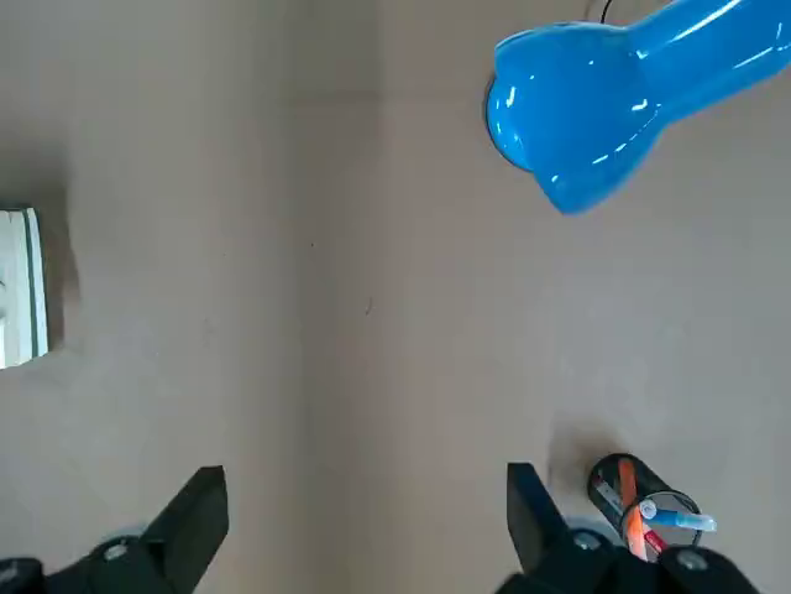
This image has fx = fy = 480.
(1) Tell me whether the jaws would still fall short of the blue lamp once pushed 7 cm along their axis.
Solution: Yes.
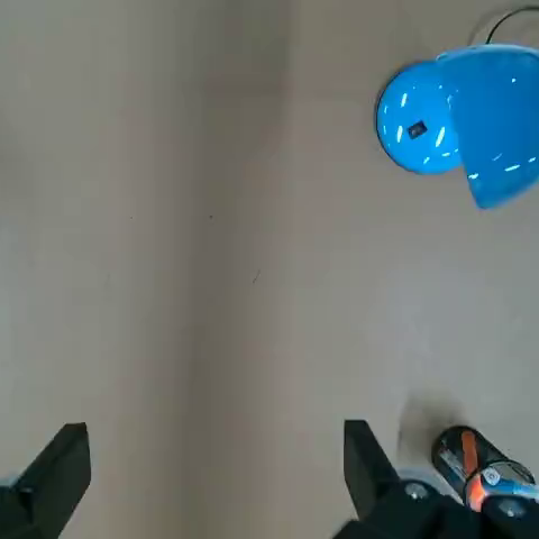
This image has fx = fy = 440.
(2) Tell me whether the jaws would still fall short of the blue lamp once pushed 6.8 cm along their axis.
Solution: Yes.
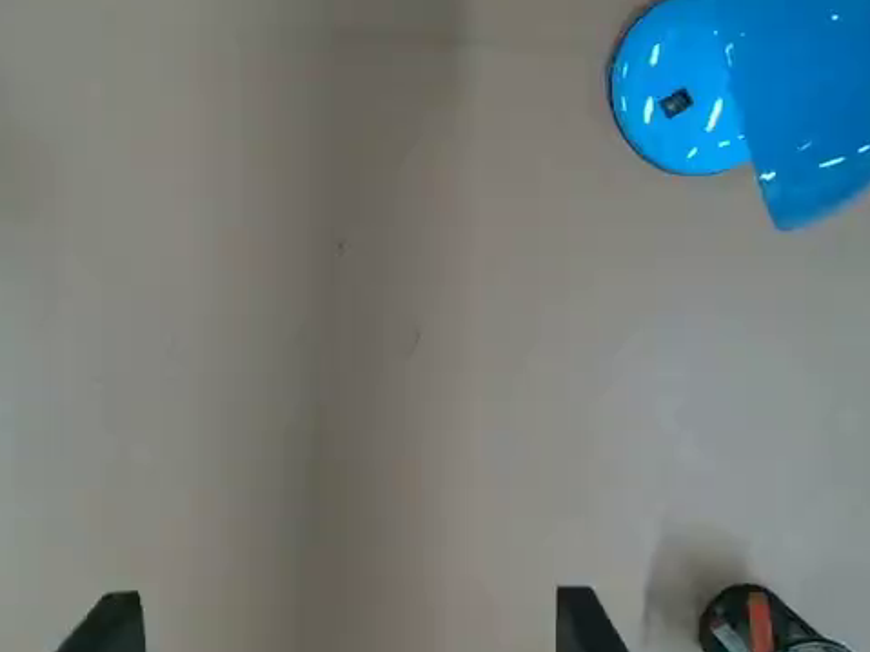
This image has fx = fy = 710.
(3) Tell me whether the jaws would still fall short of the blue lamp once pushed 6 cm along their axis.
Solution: Yes.
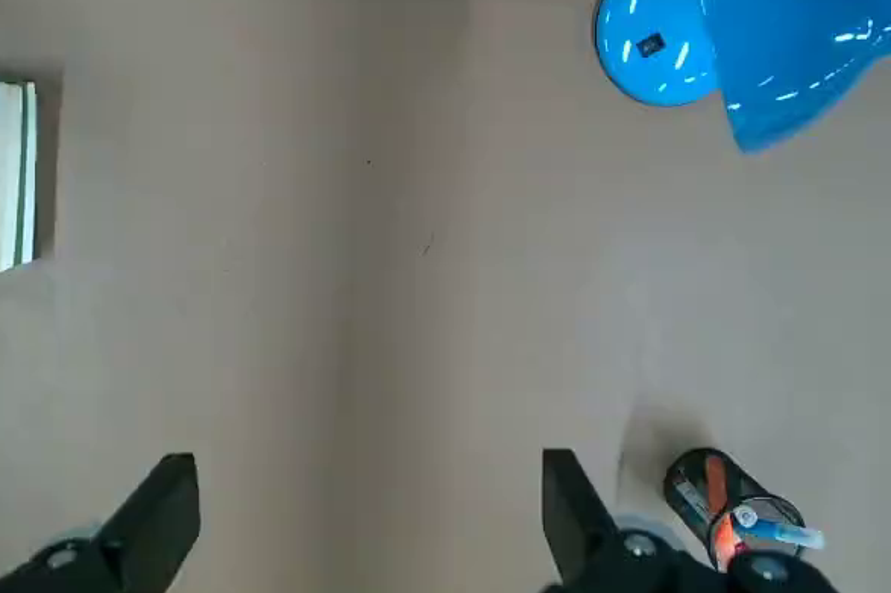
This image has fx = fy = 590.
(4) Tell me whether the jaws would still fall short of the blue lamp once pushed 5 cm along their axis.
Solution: Yes.
